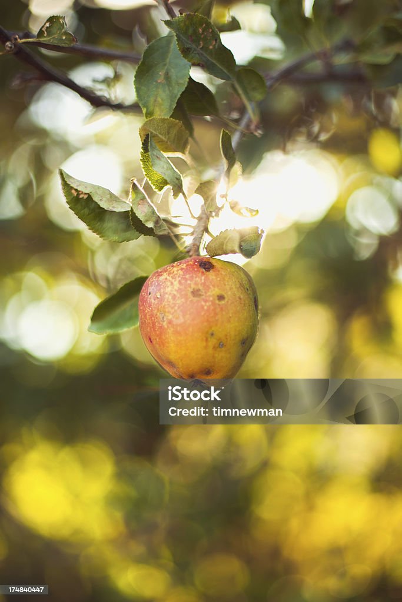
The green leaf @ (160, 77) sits 44.1 centimetres from the camera.
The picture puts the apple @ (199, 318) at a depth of 39.6 centimetres.
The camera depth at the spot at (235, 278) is 40.8 centimetres.
